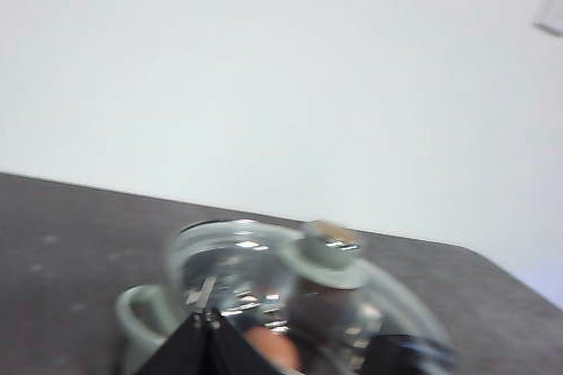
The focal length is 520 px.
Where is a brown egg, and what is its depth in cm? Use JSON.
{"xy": [278, 348], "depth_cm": 41.7}
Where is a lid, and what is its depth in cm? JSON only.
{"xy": [343, 328], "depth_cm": 47.7}
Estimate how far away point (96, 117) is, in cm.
81.2
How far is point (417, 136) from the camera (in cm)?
99.3
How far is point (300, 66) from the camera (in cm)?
86.0
